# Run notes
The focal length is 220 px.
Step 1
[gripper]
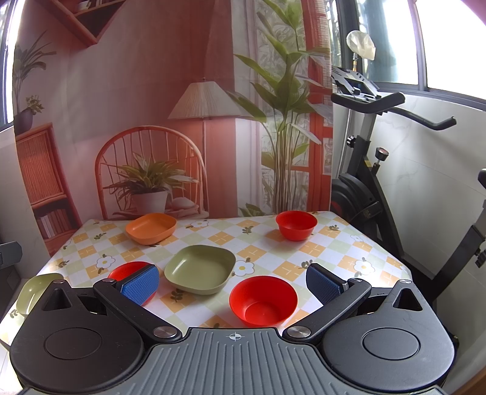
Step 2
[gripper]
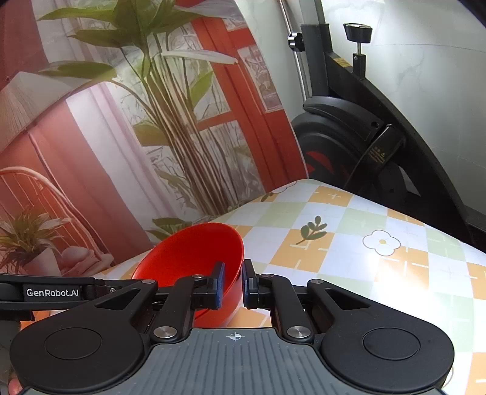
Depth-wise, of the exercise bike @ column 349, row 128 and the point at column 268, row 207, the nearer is the point at column 268, row 207.
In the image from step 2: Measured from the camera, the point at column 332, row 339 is 2 inches away.
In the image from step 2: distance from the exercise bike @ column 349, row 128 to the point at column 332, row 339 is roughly 19 inches
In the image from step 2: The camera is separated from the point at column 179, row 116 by 16 inches.
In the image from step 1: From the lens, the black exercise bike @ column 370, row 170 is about 31 inches away.
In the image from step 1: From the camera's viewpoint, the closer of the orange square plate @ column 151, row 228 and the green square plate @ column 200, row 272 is the green square plate.
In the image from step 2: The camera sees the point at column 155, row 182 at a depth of 18 inches.
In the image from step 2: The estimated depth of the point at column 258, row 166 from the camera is 19 inches.
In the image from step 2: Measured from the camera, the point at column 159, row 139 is 17 inches away.
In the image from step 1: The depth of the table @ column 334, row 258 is 21 inches.
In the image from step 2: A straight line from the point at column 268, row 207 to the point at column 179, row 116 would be 10 inches long.
